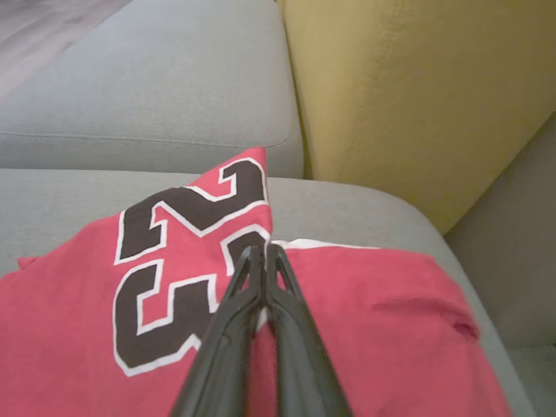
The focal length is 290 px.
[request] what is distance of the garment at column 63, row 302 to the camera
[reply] 14.9 cm
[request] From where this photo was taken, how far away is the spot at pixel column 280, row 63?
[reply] 73.9 cm
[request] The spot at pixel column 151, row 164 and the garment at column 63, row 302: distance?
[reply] 33.9 cm
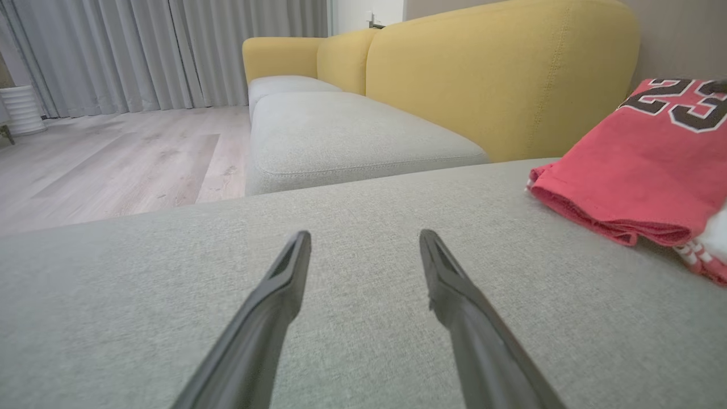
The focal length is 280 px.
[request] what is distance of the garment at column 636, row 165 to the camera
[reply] 25.4 cm
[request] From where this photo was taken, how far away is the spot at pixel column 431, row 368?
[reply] 14.2 cm
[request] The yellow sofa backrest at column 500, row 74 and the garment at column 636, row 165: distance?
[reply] 51.6 cm
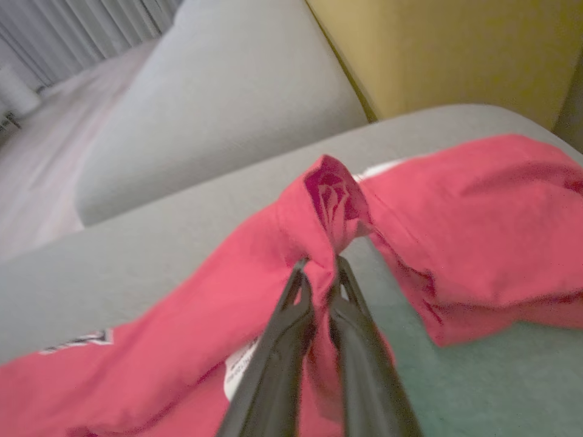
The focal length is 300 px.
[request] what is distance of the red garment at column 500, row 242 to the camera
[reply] 15.6 cm
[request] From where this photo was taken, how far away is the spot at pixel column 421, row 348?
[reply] 16.4 cm
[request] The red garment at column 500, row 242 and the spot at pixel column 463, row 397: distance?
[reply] 8.7 cm
